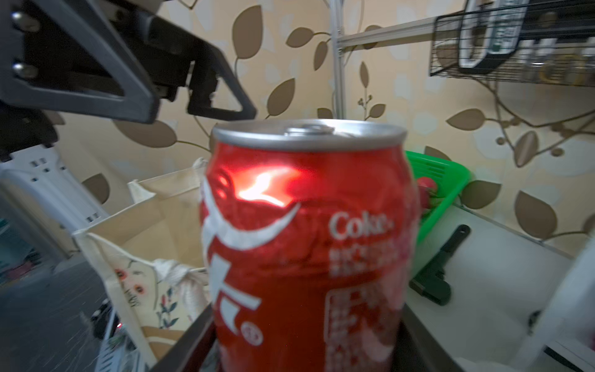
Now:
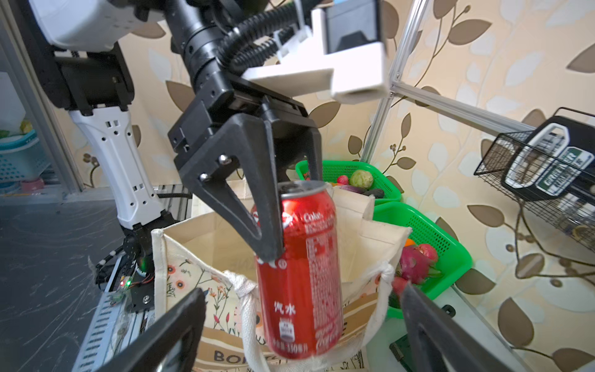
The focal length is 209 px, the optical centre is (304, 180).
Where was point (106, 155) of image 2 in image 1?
[44, 195]
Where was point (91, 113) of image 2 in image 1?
[10, 158]
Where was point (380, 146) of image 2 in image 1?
[350, 107]
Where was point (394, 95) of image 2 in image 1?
[343, 51]
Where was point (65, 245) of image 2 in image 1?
[59, 311]
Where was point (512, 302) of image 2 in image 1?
[524, 194]
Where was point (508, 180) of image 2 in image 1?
[462, 63]
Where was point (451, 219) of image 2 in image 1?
[436, 142]
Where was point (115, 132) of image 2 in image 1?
[46, 170]
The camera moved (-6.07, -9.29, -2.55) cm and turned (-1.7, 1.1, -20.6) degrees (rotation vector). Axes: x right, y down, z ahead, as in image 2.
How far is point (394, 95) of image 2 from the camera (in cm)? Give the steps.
Same point in image 1: (343, 51)
Lens distortion: small, but non-square pixels can throw off triangulation
Estimated depth ≈ 80.7 cm
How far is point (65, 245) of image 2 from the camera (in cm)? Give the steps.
Same point in image 1: (59, 311)
Lens distortion: small, but non-square pixels can throw off triangulation
Estimated depth ≈ 48.7 cm
